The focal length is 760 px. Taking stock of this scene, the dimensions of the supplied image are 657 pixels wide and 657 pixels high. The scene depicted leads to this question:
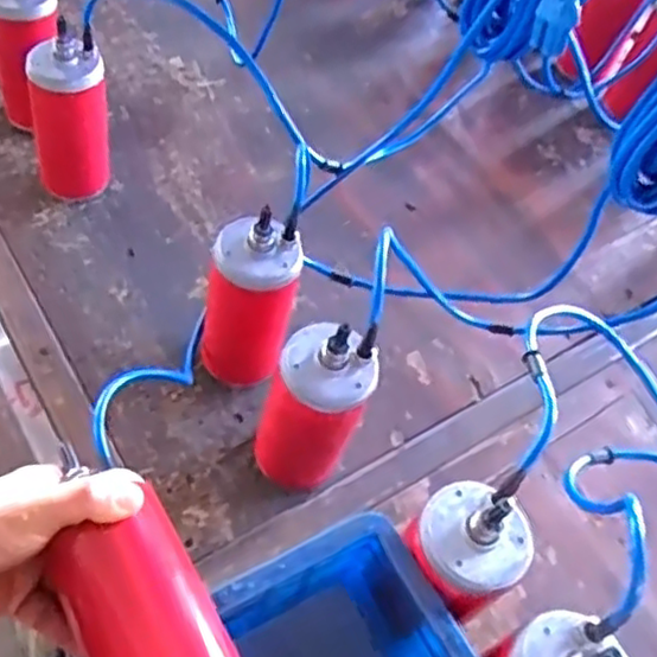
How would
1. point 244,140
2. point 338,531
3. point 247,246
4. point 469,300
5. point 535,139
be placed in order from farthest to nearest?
point 535,139 → point 244,140 → point 469,300 → point 247,246 → point 338,531

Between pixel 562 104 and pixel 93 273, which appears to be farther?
pixel 562 104

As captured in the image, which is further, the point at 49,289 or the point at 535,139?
the point at 535,139

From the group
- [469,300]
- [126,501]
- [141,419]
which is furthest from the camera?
[469,300]

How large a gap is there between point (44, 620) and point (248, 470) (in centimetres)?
26.0

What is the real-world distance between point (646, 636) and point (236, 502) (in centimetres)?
36.2

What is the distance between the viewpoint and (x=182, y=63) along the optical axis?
100.4 cm

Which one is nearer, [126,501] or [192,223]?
[126,501]

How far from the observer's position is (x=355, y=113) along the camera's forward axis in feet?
3.29

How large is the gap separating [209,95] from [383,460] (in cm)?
52.4

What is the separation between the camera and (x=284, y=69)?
983mm

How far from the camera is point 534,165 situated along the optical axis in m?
1.01

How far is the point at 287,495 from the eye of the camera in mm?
699

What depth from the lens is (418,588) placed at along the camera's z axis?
0.53 meters

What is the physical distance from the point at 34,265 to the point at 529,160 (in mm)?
632

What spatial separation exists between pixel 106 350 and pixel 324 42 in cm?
57.4

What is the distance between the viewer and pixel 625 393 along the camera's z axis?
823mm

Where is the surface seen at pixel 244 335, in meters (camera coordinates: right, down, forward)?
(-0.073, 0.005, 0.663)

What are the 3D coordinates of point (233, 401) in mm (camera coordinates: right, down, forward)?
(-93, 70, 736)

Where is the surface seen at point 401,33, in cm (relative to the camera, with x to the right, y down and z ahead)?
(10.7, -43.6, 112.8)

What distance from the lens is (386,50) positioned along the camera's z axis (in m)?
1.10

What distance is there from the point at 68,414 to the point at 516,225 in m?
0.56

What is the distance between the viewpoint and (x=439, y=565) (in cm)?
51.1
